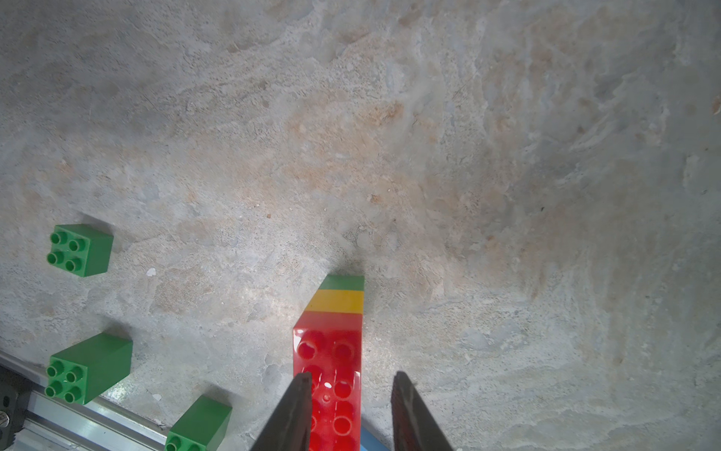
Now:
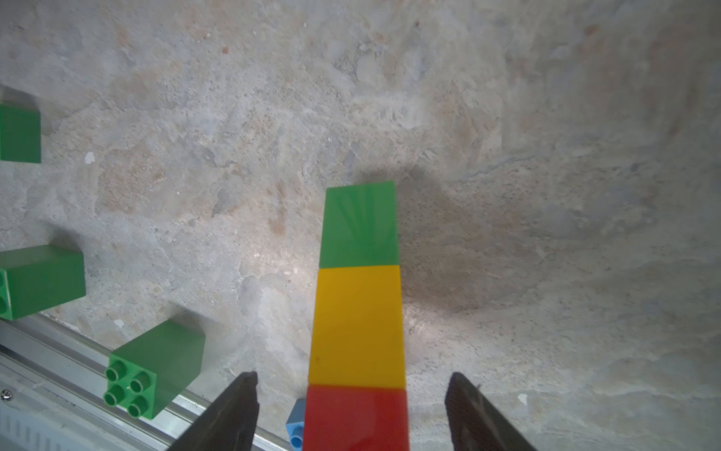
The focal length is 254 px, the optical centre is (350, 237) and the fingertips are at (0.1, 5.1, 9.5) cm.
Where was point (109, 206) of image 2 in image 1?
[162, 307]
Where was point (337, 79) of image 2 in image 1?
[344, 243]
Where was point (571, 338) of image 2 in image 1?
[487, 412]
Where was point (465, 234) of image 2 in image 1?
[422, 344]
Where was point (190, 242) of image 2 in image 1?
[228, 338]
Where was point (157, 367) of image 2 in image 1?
[204, 440]
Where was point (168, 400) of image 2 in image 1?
out of view
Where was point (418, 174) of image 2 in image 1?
[394, 306]
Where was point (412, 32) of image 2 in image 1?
[392, 224]
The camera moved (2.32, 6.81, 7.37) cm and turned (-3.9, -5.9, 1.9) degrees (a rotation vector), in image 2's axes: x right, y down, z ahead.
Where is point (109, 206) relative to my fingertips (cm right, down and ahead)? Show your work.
Same point in image 1: (162, 307)
Lens distortion: small
With the camera's turn undone = (162, 307) rotated by (3.9, 5.9, -1.9) degrees = (204, 290)
Shift in x = 204 - 109 = 95 px
Pixels from centre = 204 - 350 = -146 px
Depth = (focal length * move right - pixels from centre * move ahead) / shift = (254 * 2.32 - (-146) * 7.37) / 95 = (589.28 - (-1076.02)) / 95 = 1665.3 / 95 = 17.5 cm
Right of the camera = (x - centre x) * depth / focal length = (109 - 350) * 17.5 / 254 = -16.6 cm
Down from the camera = (y - centre y) * depth / focal length = (206 - 237) * 17.5 / 254 = -2.1 cm
Offset = (right, down, depth) - fingertips = (-16.6, -2.1, 17.5) - (0.1, 5.1, 9.5) = (-16.7, -7.2, 8.0) cm
Is that point where the fingertips would close? no
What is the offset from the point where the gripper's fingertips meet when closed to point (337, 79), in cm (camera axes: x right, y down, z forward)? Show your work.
Same point in image 1: (344, 243)
Lens distortion: small
With the camera's turn undone = (344, 243) rotated by (3.9, 5.9, -1.9) degrees = (370, 225)
Shift in y = 225 - 79 = 146 px
Pixels from centre = 225 - 237 = -12 px
Depth = (focal length * move down - pixels from centre * move ahead) / shift = (254 * 6.81 - (-12) * 7.37) / 146 = (1729.74 - (-88.44)) / 146 = 1818.18 / 146 = 12.5 cm
Right of the camera ~ -0.6 cm
Down from the camera ~ -7.3 cm
Offset = (right, down, depth) - fingertips = (-0.6, -7.3, 12.5) - (0.1, 5.1, 9.5) = (-0.7, -12.4, 3.0) cm
Is that point where the fingertips would close? no
